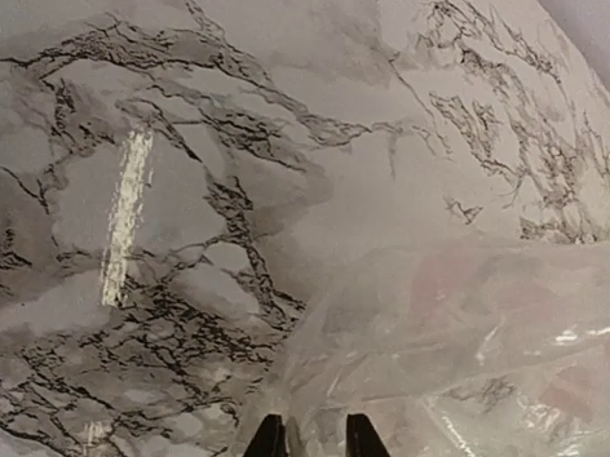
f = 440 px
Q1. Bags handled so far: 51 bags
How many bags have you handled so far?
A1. 51 bags

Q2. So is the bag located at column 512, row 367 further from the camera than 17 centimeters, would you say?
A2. yes

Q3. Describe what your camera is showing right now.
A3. A clear, crinkled plastic bag or sheet lies on a marble-patterned surface with dark veins, with two dark gripper tips at the bottom edge and a pale streak on the left.

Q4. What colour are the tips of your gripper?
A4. They are black.

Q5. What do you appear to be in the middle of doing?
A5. I seem to be reaching for or handling the clear plastic on the marble-patterned surface.

